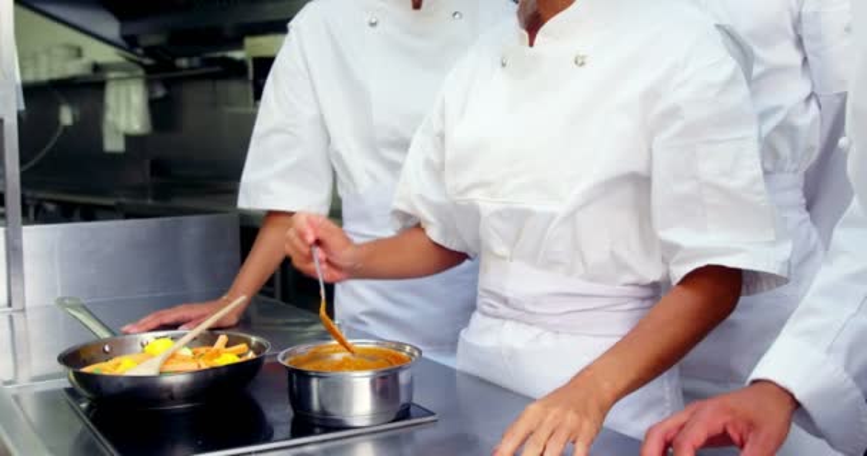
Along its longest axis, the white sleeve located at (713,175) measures 31 cm.
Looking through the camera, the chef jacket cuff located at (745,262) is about 189 cm away.
